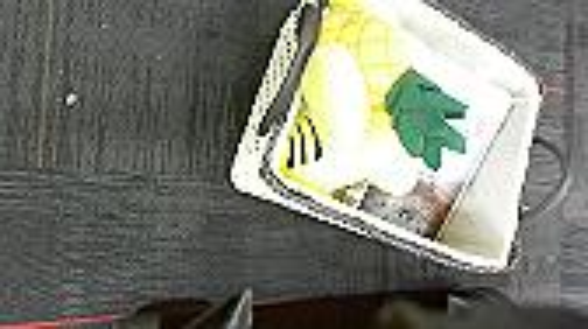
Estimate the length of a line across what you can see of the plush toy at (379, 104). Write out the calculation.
Real span ≈ 12.6 cm
Opposite edges: (301, 84), (443, 121)
Span in pixels = √((443 - 301)² + (121 - 84)²) = 147 px
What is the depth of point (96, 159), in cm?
41.6
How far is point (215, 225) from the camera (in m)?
0.471
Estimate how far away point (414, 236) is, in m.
0.390
